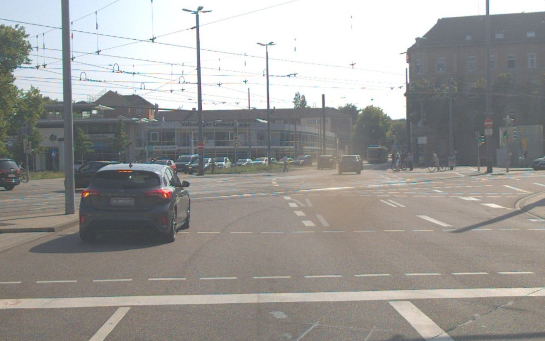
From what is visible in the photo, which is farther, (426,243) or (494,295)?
(426,243)

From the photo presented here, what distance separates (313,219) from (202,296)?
10.6m

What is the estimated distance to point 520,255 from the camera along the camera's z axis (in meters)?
11.3

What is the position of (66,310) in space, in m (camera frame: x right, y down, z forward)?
(-2.09, 1.35, 6.89)

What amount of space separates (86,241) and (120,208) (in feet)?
3.60

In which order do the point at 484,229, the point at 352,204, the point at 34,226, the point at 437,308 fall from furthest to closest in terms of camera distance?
1. the point at 352,204
2. the point at 484,229
3. the point at 34,226
4. the point at 437,308

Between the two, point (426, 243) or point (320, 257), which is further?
point (426, 243)

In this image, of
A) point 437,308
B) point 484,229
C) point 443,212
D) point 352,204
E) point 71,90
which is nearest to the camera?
point 437,308

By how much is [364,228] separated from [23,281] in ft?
29.0

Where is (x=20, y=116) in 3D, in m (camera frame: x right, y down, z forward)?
(-29.45, -5.99, 78.79)

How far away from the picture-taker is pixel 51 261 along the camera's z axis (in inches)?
410

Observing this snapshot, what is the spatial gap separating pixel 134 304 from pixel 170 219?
16.1 ft

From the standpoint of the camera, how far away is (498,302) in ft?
24.8

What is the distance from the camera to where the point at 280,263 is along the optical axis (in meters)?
10.2

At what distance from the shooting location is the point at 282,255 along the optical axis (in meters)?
11.3

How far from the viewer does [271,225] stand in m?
16.5

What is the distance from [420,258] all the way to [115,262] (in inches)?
187

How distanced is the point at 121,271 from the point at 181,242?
3.47 meters

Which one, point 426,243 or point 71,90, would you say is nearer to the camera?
point 426,243

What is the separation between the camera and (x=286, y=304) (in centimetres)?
734

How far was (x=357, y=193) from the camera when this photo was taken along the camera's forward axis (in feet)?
91.2

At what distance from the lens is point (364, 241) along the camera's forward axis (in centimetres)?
1312

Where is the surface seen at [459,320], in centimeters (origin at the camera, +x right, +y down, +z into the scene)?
(180, 138, 666)
